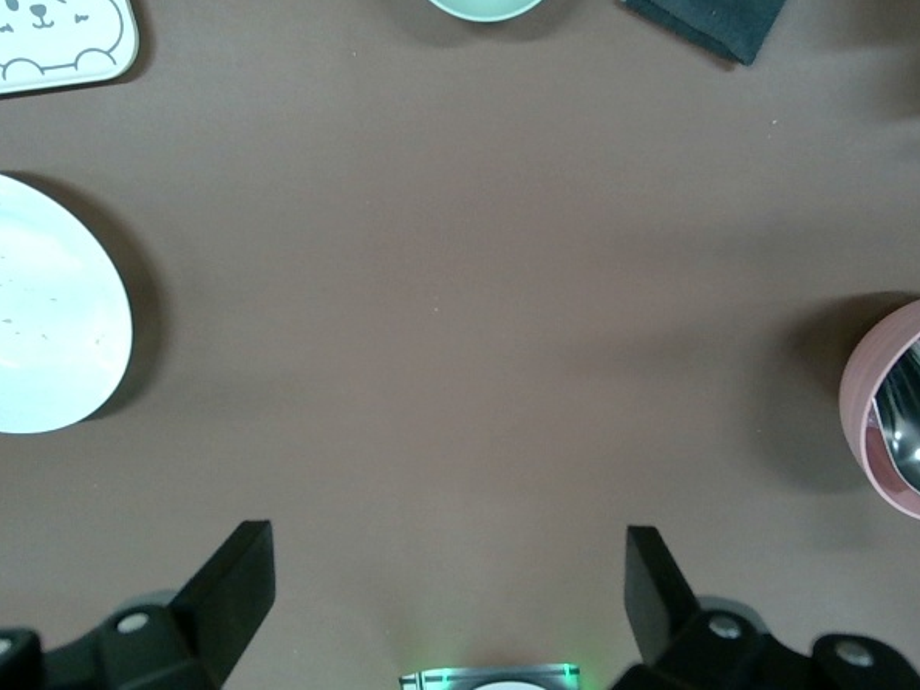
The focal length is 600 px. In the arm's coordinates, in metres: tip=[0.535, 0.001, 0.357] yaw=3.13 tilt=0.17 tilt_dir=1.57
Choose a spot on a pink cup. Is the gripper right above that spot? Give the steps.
Pink cup: at (883, 345)
Spot straight below the gripper: (475, 270)
Offset right in the image ~ 0.319 m
Offset up in the image ~ -0.050 m
Image right, in the arm's axes = (cos(yaw), sin(yaw)) = (cos(3.13), sin(3.13)) = (-1.000, 0.012)
Image up, in the arm's axes = (-sin(yaw), cos(yaw)) = (-0.012, -1.000)
Move = offset right * image right + offset up * image up = 0.319 * (-1.000, 0.012) + (-0.050) * (-0.012, -1.000) = (-0.318, 0.054) m
Target = tip + move = (0.535, 0.001) + (-0.318, 0.054) = (0.217, 0.055) m
Length of the move = sqrt((-0.318)**2 + 0.054**2) = 0.323 m
Lined up (within 0.02 m)? 0.323 >= 0.02, so no
